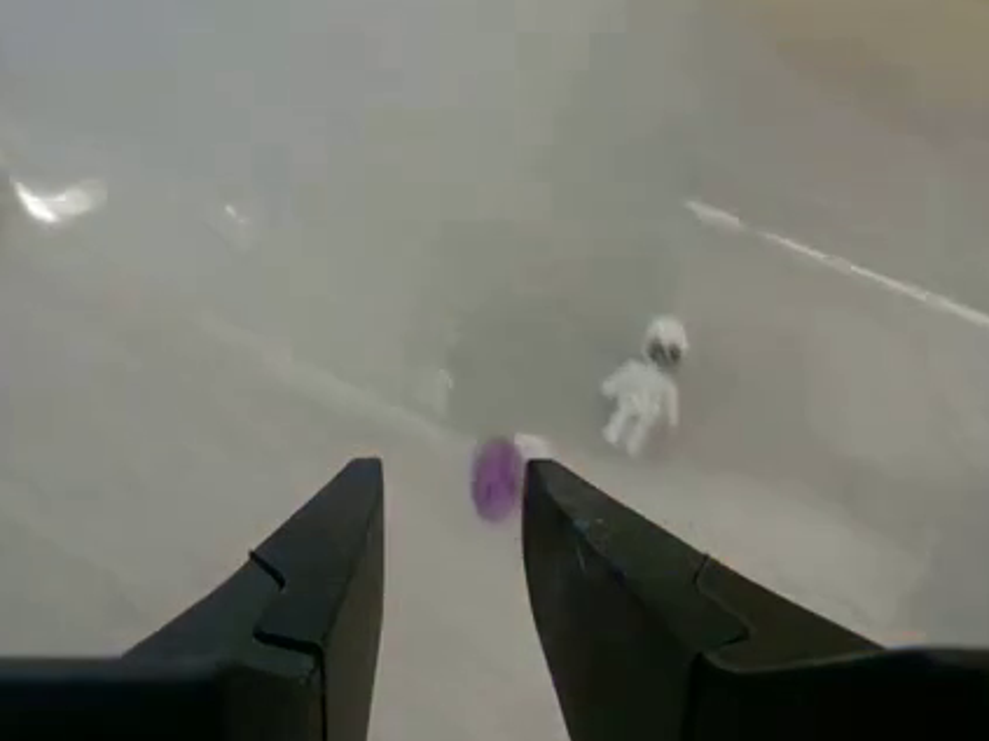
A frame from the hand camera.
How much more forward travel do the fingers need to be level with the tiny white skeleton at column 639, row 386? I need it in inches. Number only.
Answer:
3.9
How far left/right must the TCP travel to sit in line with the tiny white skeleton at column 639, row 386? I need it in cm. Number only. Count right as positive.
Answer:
5.5
